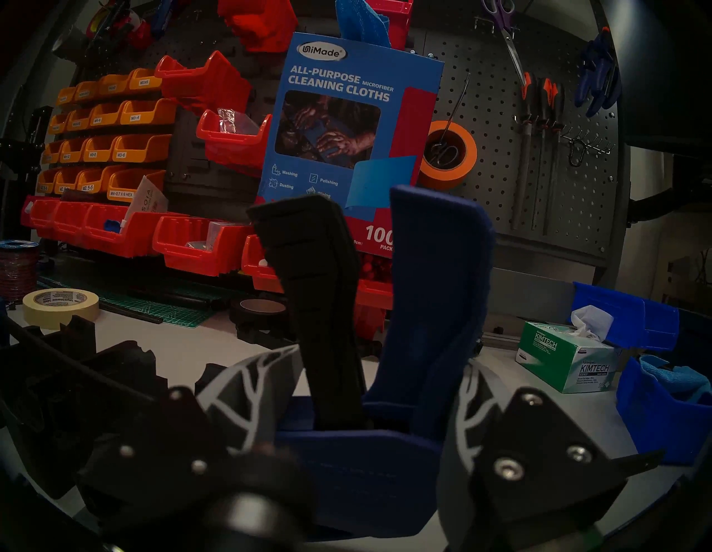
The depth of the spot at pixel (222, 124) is 37.9cm.
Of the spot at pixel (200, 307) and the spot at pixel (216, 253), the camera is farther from the spot at pixel (200, 307).
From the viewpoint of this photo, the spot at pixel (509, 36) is 37.3cm away.
